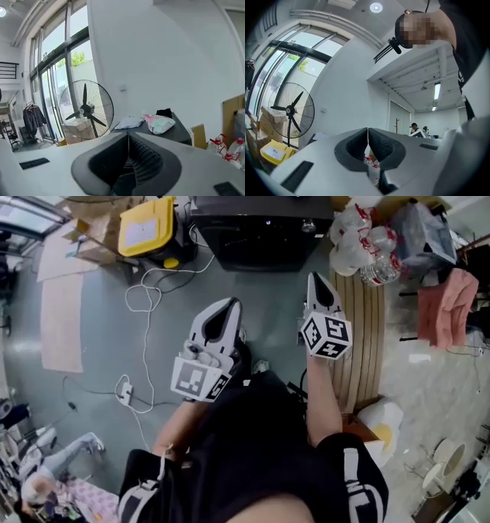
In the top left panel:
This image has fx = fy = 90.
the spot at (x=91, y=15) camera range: 6 feet.
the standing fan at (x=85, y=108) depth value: 5 feet.
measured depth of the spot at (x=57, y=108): 10 feet.
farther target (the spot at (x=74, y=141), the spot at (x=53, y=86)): The spot at (x=53, y=86).
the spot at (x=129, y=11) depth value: 5 feet.
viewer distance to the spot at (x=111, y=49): 5 feet.
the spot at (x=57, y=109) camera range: 10 feet.
